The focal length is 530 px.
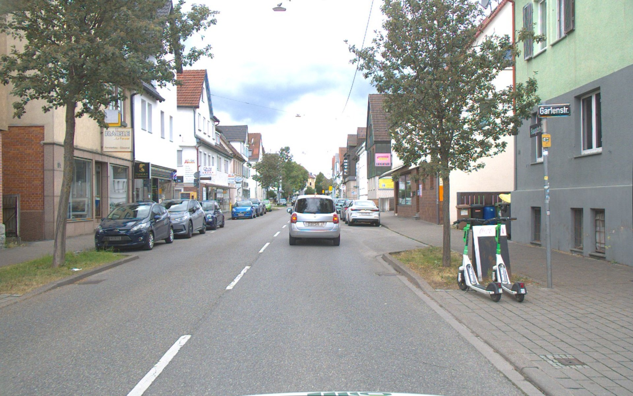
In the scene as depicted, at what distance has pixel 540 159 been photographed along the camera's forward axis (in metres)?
15.9

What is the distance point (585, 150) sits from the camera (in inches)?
524

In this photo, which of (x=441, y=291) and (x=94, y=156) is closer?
(x=441, y=291)

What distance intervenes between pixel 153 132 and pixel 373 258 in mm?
20347

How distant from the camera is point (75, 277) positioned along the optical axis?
414 inches

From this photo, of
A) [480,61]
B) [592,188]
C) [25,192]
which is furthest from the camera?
[25,192]

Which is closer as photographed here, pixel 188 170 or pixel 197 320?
pixel 197 320

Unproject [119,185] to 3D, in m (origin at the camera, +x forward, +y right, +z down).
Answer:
(26.95, -10.23, -0.43)

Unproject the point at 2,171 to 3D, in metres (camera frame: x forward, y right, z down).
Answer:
(15.94, -9.56, -0.66)

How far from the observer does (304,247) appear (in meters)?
16.9

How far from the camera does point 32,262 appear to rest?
1239 cm

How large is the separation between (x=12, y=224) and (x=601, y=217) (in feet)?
55.5

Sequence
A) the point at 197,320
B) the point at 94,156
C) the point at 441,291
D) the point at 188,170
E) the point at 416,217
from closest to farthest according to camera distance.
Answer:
the point at 197,320 → the point at 441,291 → the point at 94,156 → the point at 416,217 → the point at 188,170

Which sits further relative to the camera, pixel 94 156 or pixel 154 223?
pixel 94 156

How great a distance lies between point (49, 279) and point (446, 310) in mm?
7625

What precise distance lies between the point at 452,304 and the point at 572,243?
284 inches

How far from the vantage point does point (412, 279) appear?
33.9 feet

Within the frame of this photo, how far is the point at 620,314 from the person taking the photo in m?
6.88

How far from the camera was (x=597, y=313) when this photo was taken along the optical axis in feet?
23.0

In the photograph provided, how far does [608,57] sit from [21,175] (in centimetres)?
1878

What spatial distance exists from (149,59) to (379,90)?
18.3 feet

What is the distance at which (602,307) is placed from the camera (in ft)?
24.1

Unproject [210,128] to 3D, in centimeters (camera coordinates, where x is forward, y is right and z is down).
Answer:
(4879, -1019, -575)
